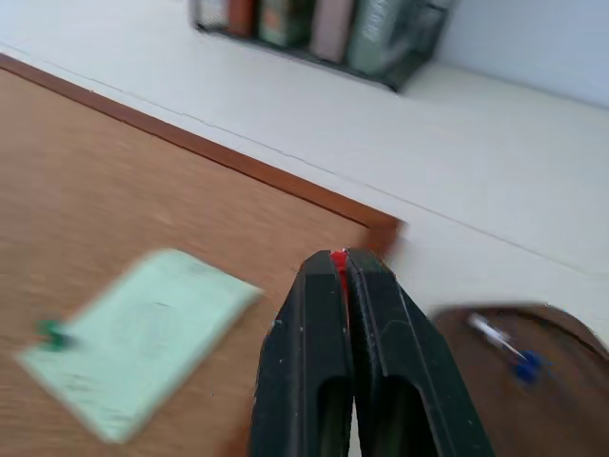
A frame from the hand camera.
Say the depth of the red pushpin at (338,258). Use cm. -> 9 centimetres
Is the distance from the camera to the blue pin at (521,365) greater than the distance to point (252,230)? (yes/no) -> no
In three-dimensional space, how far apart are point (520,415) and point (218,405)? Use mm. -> 115 millimetres
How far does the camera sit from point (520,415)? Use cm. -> 14 centimetres
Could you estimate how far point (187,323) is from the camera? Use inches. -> 6 inches
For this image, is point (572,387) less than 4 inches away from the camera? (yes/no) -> no
